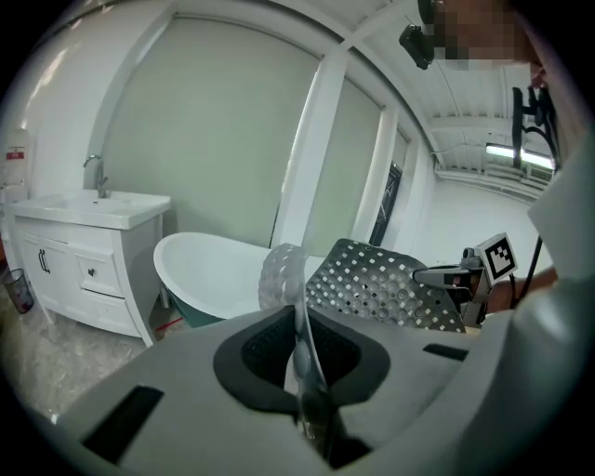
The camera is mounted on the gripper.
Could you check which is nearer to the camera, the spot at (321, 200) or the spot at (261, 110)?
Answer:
spot at (261, 110)
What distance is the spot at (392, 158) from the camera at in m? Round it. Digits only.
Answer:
1.67
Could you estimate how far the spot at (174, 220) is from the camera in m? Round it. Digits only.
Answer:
0.87
